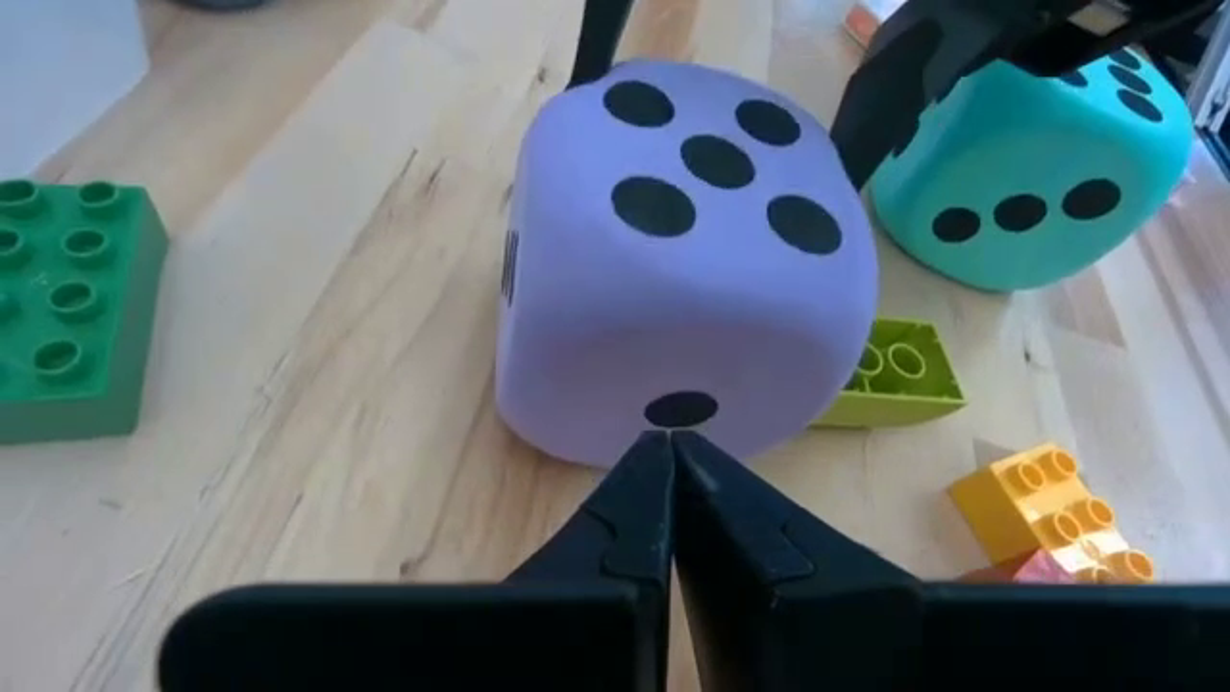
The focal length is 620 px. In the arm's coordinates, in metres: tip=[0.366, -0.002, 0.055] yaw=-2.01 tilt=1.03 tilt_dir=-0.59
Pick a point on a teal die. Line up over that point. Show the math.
Teal die: at (1034, 170)
Where the gripper would land: (600, 575)
Offset right in the image ≈ 0.141 m
Offset up in the image ≈ 0.130 m
Image right, in the arm's axes = (cos(yaw), sin(yaw)) = (cos(-2.01), sin(-2.01)) = (-0.425, -0.905)
Image up, in the arm's axes = (-sin(yaw), cos(yaw)) = (0.905, -0.425)
Move = offset right * image right + offset up * image up = 0.141 * (-0.425, -0.905) + 0.130 * (0.905, -0.425) = (0.058, -0.183) m
New position = tip + move = (0.366, -0.002) + (0.058, -0.183) = (0.424, -0.185) m
Length of the move = sqrt(0.058^2 + (-0.183)^2) = 0.192 m
Already lined up (within 0.02 m)? 0.192 >= 0.02, so no
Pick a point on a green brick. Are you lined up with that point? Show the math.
Green brick: at (83, 233)
Where the gripper would land: (600, 575)
Offset right in the image ≈ -0.134 m
Offset up in the image ≈ 0.062 m
Image right, in the arm's axes = (cos(yaw), sin(yaw)) = (cos(-2.01), sin(-2.01)) = (-0.425, -0.905)
Image up, in the arm's axes = (-sin(yaw), cos(yaw)) = (0.905, -0.425)
Move = offset right * image right + offset up * image up = -0.134 * (-0.425, -0.905) + 0.062 * (0.905, -0.425) = (0.113, 0.095) m
New position = tip + move = (0.366, -0.002) + (0.113, 0.095) = (0.479, 0.093) m
Length of the move = sqrt(0.113^2 + 0.095^2) = 0.148 m
Lined up (within 0.02 m)? 0.148 >= 0.02, so no
